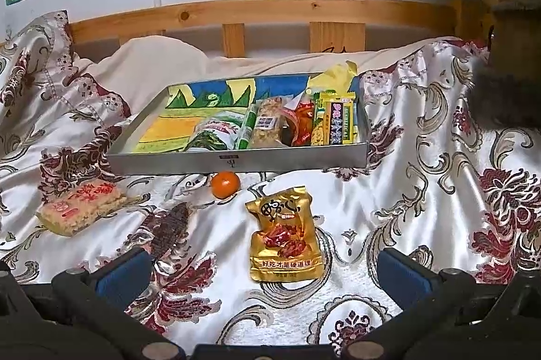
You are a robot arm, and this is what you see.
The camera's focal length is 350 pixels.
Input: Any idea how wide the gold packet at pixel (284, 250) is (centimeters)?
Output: Close to 5.8 cm.
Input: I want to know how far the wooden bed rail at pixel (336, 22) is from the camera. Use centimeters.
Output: Roughly 68.3 cm.
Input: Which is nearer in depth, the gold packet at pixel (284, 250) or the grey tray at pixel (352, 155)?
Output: The gold packet, by the look of it.
